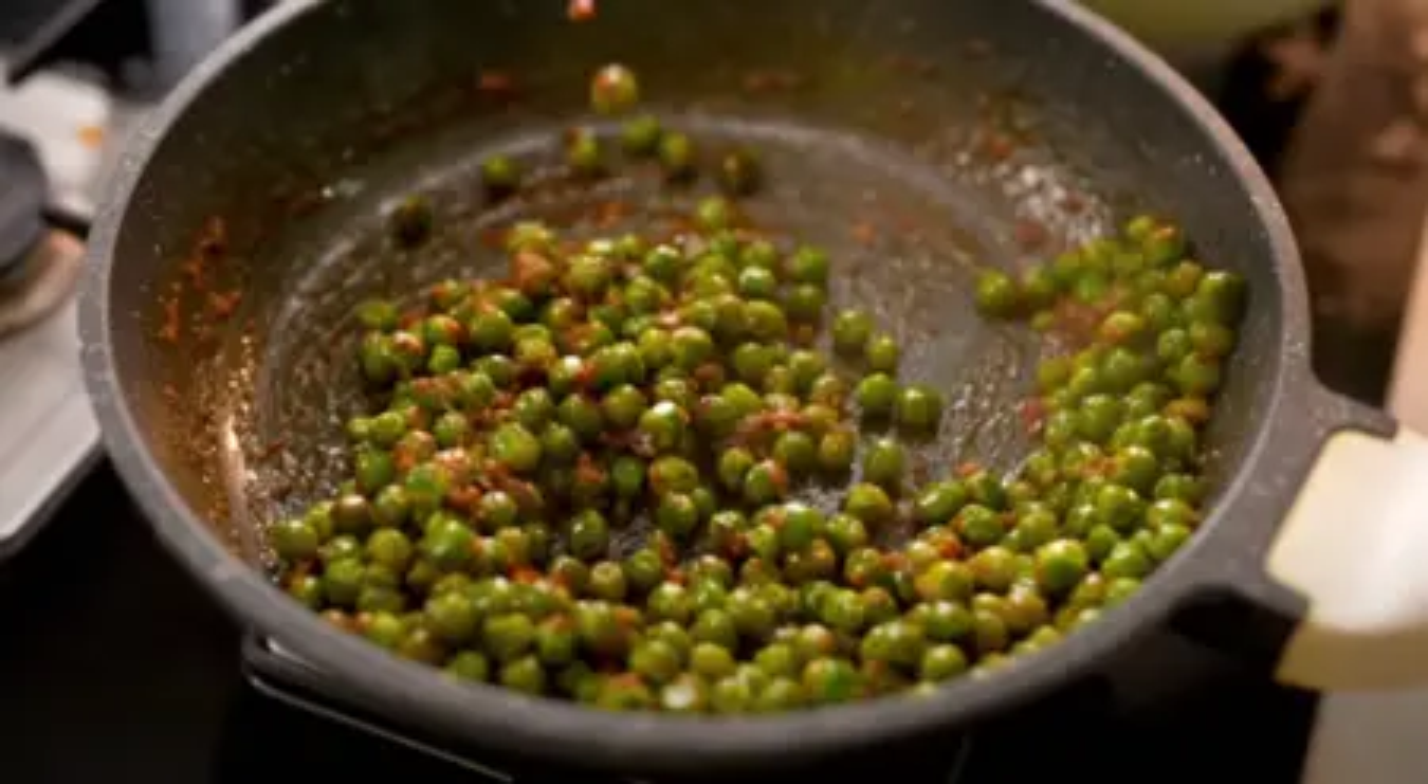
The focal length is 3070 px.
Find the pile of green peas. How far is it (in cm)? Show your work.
Pixel: (747, 468)
Edges: (271, 534), (1204, 420)
Size in pixels = sqrt((1204 - 271)**2 + (534 - 420)**2) = 940 px
Actual size ~ 18.0 cm
Distance from the camera = focal length * actual size / size in pixels = 3070 * 18.0 / 940 = 58.8 cm
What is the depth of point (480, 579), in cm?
56.4
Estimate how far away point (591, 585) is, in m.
0.567
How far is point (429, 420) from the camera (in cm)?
60.0
